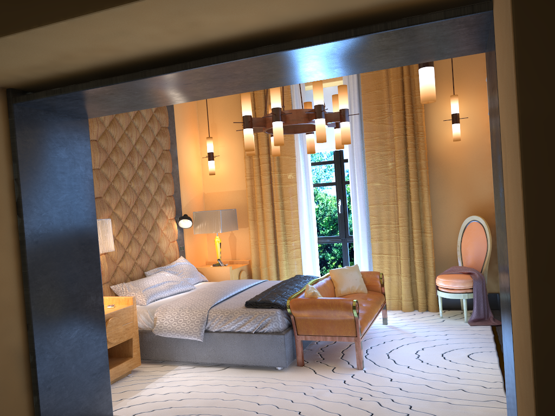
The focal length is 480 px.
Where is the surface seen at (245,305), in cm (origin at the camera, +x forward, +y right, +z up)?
(433, -29, -79)

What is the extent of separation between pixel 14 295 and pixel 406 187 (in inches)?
176

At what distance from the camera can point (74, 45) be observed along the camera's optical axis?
209 cm

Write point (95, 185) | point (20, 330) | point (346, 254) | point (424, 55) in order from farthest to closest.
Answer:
point (346, 254)
point (95, 185)
point (20, 330)
point (424, 55)

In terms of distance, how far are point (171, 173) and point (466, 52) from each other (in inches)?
179

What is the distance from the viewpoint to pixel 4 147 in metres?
2.65

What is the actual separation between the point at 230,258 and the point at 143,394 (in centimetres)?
328

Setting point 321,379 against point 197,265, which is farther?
point 197,265

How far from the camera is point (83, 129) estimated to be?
10.4 ft

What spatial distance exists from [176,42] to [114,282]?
3.50m

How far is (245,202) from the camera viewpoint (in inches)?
270

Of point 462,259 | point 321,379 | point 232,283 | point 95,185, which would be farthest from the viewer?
point 462,259

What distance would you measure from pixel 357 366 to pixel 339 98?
2363 mm

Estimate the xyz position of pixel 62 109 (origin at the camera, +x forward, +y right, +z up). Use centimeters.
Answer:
(287, -129, 65)

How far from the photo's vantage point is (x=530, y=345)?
1316 mm

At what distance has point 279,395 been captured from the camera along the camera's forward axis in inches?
143

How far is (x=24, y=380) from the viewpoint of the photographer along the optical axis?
8.80 feet

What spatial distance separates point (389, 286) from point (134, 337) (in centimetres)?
320

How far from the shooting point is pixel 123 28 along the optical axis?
1.94 meters

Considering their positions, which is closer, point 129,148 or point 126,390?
point 126,390

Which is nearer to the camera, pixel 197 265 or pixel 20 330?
pixel 20 330

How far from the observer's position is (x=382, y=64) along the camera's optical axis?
7.90 feet

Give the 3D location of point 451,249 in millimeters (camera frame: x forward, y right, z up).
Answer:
(5911, 2137, -386)
